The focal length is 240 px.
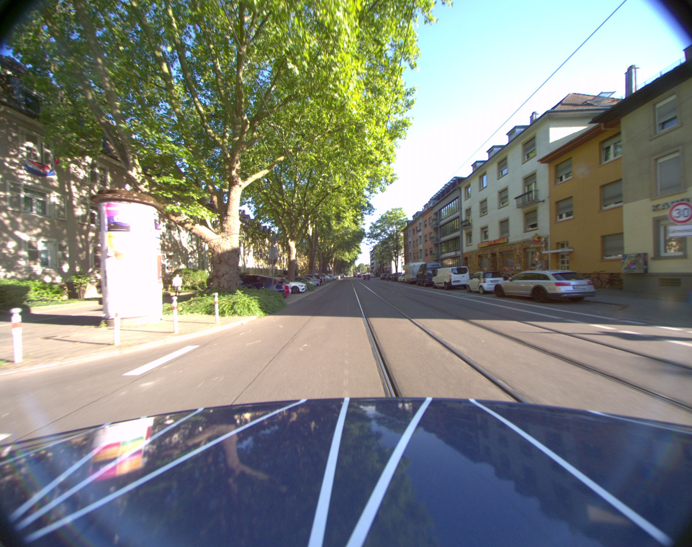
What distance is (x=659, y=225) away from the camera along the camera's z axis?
11838mm

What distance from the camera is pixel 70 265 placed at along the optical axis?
15137 millimetres

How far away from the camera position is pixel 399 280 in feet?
141

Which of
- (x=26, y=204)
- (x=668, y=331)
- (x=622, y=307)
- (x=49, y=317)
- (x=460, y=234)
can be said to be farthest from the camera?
(x=460, y=234)

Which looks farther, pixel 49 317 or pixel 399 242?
pixel 399 242

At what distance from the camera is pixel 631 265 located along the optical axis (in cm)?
1270

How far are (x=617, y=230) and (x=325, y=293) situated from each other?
64.0 feet

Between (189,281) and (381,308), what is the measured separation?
1959 cm

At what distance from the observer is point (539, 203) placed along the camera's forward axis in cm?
2010

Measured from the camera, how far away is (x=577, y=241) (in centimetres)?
1678

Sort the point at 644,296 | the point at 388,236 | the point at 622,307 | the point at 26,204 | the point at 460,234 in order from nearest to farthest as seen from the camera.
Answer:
the point at 622,307 → the point at 644,296 → the point at 26,204 → the point at 460,234 → the point at 388,236

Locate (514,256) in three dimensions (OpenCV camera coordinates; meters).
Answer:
(16.27, -1.94, 23.70)

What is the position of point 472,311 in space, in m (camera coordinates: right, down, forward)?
(5.01, 1.40, 9.73)

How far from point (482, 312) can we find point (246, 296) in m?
10.1

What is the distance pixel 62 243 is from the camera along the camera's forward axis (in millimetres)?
14748

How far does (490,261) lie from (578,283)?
18099 mm

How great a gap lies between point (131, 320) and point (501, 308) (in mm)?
13319

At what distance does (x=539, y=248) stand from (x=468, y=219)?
11.9 meters

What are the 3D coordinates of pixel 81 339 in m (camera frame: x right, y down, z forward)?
(-7.02, 1.68, 6.43)

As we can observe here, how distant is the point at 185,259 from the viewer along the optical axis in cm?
2573

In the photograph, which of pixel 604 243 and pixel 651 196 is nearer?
pixel 651 196

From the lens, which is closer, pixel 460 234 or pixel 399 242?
pixel 460 234

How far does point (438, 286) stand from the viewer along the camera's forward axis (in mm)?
25447
